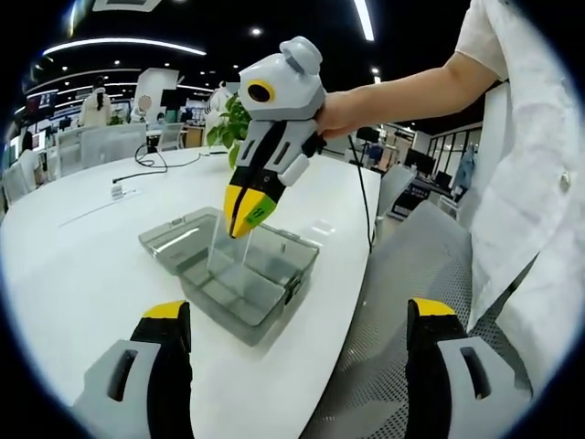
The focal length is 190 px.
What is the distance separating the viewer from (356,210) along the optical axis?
0.608 m

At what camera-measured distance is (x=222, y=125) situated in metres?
0.646

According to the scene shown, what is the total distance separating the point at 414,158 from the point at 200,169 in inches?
134.36

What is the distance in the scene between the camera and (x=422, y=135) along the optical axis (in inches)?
193.82

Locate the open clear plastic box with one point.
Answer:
[275, 291]

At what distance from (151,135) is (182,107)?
1381 millimetres

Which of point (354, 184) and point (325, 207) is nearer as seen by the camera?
point (325, 207)

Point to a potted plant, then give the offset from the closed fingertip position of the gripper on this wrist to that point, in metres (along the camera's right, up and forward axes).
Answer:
[233, 128], offset (-0.238, 0.393, 0.515)

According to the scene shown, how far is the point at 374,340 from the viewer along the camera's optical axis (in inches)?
7.15

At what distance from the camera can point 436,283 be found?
0.174 metres

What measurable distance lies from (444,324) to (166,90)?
419.2 cm

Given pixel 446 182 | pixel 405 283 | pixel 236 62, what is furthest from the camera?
pixel 236 62

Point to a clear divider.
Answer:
[221, 251]

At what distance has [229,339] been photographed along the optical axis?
0.167 meters

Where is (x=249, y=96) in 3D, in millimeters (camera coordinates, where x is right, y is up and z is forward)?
(-45, 117, 154)

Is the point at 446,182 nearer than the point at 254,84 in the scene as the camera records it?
No

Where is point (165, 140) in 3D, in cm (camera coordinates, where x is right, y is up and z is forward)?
(-193.3, 115.8, 219.1)

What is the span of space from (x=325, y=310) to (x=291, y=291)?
65 millimetres

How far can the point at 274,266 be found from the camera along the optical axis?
293mm

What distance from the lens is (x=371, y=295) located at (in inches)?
10.32
